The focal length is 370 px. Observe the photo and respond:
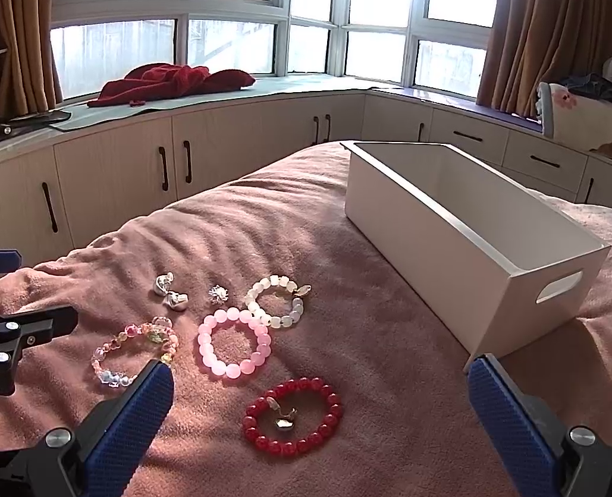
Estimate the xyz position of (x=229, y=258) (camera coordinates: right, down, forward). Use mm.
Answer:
(-86, 12, 406)

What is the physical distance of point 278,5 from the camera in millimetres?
1758

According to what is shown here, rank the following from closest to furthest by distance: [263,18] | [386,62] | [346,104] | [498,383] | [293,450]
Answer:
[498,383]
[293,450]
[346,104]
[263,18]
[386,62]

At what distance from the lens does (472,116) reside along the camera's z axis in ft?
4.483

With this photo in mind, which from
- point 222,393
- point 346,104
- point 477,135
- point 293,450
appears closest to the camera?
point 293,450

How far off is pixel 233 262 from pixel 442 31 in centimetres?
209.0

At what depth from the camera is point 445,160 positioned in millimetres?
496

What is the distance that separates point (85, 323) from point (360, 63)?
2433 millimetres

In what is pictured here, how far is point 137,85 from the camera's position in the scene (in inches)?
44.43

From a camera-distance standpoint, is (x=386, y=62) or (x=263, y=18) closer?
(x=263, y=18)

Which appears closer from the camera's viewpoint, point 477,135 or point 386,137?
point 477,135

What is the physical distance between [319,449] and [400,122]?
63.19 inches

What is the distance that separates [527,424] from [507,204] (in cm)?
39.2

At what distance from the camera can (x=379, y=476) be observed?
19.9 cm

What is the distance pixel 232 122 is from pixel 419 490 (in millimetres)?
1117

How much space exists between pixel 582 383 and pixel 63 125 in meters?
1.149

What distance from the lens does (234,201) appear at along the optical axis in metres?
0.525

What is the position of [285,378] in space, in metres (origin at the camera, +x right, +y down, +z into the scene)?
(-0.016, 0.102, 0.275)

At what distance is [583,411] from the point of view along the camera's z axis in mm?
215

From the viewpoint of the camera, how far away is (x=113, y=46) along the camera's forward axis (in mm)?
1232

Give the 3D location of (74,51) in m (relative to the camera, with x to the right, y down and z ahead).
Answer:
(-0.948, -0.798, 1.101)

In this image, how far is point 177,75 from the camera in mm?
1094

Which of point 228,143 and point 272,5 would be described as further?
point 272,5
